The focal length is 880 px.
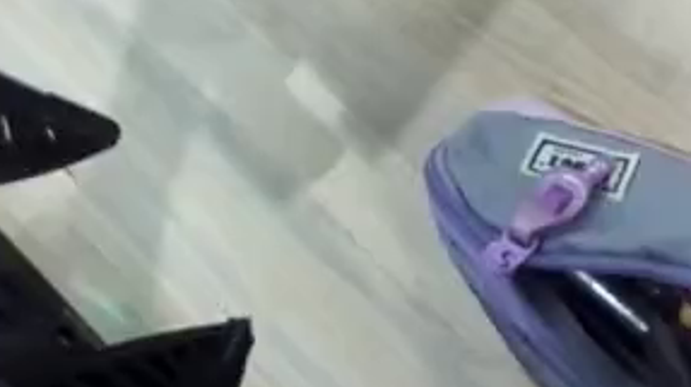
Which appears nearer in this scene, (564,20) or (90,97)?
(564,20)

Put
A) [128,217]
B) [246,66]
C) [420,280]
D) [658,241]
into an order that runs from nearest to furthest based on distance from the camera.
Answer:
[658,241] → [420,280] → [246,66] → [128,217]

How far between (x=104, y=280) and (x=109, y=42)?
0.427 feet

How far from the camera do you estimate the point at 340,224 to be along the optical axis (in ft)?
1.404

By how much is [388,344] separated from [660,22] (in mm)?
189

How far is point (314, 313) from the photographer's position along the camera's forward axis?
0.437m

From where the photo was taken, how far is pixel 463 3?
393mm

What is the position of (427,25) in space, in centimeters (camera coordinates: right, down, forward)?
(3.7, -7.6, 40.2)

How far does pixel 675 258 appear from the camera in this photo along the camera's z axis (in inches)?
10.59

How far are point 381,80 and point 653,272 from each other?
182mm

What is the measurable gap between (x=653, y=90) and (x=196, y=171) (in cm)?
23.7

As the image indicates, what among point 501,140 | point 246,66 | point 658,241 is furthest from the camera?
point 246,66

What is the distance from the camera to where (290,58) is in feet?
1.442

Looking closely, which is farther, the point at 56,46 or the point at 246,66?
the point at 56,46

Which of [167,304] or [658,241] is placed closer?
[658,241]

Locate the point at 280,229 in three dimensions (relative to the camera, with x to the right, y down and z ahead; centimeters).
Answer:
(-3.2, 1.8, 44.5)

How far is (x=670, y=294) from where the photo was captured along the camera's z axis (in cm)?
27.9

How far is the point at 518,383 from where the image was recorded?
1.257 ft

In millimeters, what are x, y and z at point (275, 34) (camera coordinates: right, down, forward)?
(-33, -77, 443)

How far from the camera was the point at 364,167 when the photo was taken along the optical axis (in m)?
0.420

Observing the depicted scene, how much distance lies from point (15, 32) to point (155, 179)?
0.422 feet

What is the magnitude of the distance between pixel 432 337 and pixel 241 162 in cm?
13.4

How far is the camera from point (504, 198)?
30.2 cm
